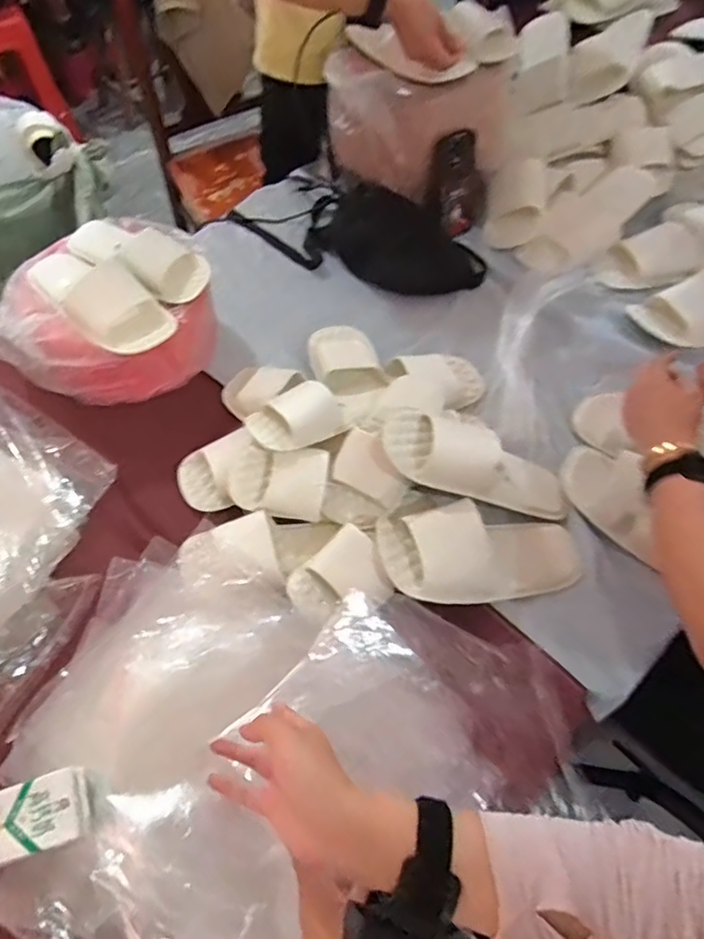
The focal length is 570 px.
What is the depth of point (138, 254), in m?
0.810
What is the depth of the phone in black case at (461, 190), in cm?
97.6
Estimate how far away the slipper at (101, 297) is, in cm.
79.3
